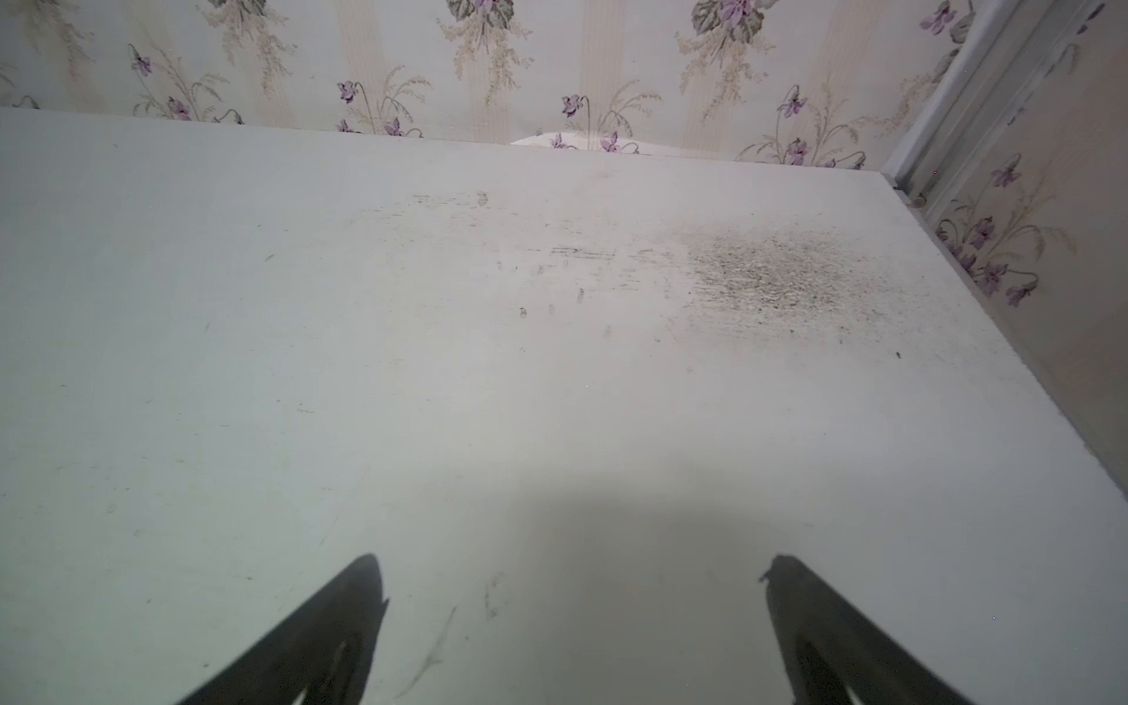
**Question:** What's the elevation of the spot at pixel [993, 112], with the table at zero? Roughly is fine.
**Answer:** 5 cm.

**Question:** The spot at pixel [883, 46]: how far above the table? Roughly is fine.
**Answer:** 8 cm.

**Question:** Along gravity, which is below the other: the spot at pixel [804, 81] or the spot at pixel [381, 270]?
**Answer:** The spot at pixel [381, 270].

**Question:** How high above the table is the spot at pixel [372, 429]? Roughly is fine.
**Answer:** 0 cm.

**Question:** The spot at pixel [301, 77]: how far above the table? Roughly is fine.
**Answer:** 3 cm.

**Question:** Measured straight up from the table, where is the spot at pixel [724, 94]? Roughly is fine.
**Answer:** 4 cm.

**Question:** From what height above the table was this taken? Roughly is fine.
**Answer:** 18 cm.

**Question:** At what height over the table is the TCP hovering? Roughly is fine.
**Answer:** 7 cm.

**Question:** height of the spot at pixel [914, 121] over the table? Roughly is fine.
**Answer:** 3 cm.

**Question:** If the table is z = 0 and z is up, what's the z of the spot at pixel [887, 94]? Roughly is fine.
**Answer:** 5 cm.

